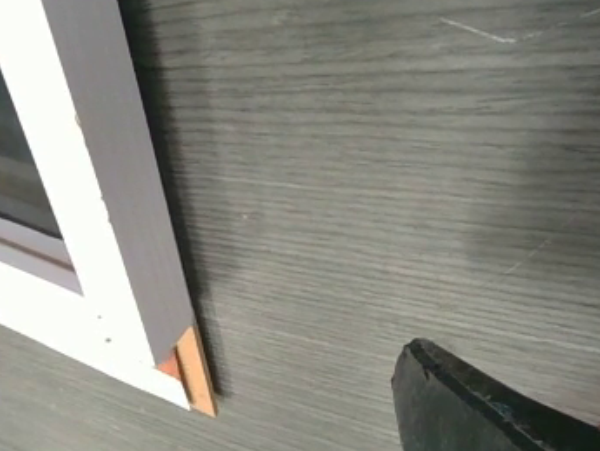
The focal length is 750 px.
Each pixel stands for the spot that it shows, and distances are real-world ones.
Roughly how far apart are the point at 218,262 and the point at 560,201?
97mm

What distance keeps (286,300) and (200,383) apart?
6.1 cm

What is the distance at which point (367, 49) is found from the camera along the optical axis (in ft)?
0.475

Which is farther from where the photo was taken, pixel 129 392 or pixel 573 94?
pixel 129 392

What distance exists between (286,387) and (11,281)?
0.299 ft

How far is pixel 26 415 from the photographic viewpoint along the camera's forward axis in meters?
0.378

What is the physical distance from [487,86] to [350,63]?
0.087 feet

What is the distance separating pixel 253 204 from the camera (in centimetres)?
18.7

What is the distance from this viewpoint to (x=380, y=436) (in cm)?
22.3

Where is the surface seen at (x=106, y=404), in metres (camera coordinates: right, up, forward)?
(-0.083, -0.077, 0.313)

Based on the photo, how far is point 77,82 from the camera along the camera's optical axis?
15.4cm

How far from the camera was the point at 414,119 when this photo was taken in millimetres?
149

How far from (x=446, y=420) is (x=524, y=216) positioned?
4.9 centimetres

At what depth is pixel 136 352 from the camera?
0.205m

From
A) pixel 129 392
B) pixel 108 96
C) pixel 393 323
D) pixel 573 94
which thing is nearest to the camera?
pixel 573 94

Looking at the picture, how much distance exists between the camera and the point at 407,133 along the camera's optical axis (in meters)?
0.152

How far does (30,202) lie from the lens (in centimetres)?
23.0

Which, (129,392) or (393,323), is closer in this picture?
(393,323)

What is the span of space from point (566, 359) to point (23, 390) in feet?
0.906

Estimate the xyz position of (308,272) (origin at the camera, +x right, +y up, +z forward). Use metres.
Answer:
(0.002, -0.012, 0.193)

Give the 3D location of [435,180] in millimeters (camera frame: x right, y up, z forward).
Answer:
(27, 9, 156)

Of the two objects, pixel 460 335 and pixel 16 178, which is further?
pixel 16 178

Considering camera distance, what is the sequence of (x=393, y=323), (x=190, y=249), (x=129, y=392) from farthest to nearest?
(x=129, y=392) → (x=190, y=249) → (x=393, y=323)
